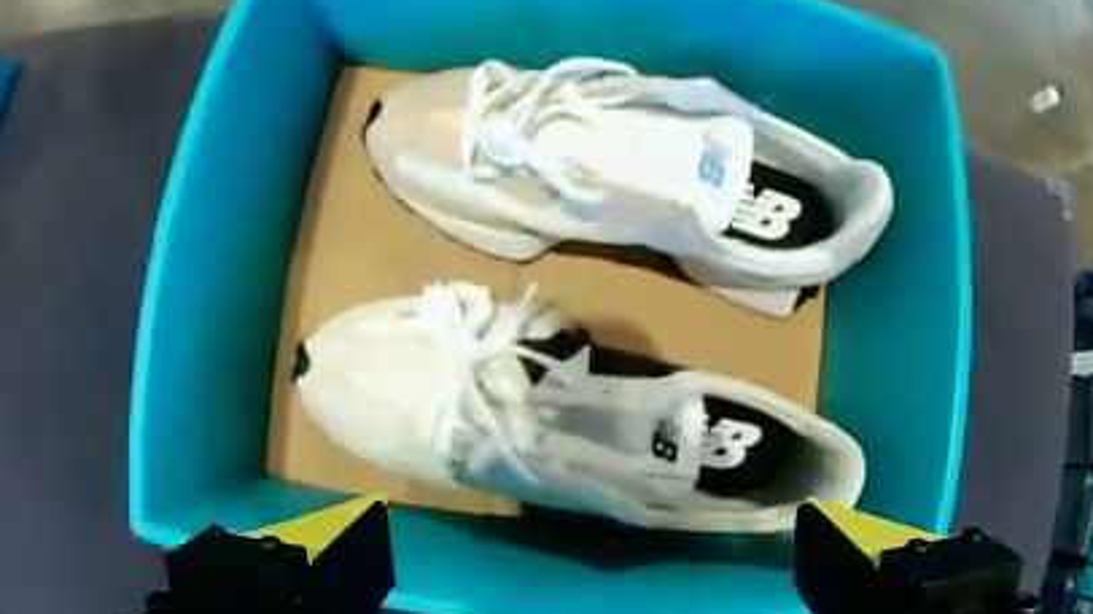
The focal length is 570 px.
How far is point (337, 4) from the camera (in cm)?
27.2
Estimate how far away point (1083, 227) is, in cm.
144.6
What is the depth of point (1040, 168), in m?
1.436
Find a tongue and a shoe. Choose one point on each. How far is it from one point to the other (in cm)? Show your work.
Tongue: at (687, 162), depth ~ 25.5 cm
Shoe: at (456, 386), depth ~ 24.1 cm
Offset across the image ~ 14.5 cm
Depth offset = 25.5 - 24.1 = 1.4 cm
Distance = sqrt(offset across the image**2 + depth offset**2) = sqrt(14.5**2 + 1.4**2) = 14.6 cm
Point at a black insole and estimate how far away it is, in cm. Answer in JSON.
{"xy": [784, 211], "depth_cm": 31.3}
